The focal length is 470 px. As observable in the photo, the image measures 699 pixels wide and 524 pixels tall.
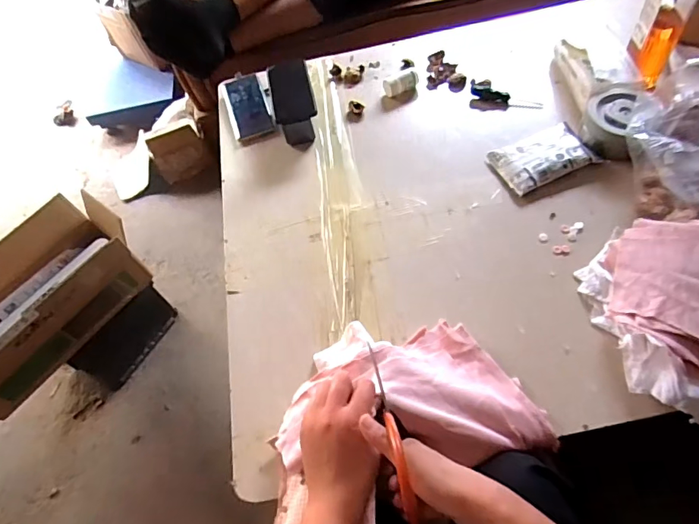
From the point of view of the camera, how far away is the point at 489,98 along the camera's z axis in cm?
80.7

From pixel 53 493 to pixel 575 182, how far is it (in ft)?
3.879

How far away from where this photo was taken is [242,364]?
2.055 feet

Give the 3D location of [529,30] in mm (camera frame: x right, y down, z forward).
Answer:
(352, -453, 925)

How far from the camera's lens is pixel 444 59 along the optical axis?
0.876 m

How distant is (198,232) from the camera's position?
1296 millimetres

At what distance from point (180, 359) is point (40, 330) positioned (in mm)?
333

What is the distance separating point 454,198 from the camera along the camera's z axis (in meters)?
0.723

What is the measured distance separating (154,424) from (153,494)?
14.5 centimetres

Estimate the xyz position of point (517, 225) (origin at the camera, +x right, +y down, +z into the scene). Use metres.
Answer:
(0.241, -0.053, 0.681)

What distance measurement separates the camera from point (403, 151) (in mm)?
780

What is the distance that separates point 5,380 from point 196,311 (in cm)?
42.0

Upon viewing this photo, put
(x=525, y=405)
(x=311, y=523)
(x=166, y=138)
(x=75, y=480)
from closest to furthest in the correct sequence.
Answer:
(x=311, y=523) < (x=525, y=405) < (x=75, y=480) < (x=166, y=138)

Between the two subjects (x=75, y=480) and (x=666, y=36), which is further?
(x=75, y=480)

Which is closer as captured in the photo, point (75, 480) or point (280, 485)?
point (280, 485)

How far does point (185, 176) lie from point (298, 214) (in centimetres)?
80.2

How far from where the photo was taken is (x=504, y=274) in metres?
0.645

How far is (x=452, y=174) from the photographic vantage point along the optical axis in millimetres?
748

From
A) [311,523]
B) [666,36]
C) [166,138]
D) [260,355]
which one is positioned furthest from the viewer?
[166,138]

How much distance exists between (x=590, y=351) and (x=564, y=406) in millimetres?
77

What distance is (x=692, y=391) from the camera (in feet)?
1.648

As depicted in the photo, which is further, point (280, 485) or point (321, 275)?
point (321, 275)

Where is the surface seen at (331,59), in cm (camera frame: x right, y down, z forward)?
(-3.5, -38.7, 90.6)
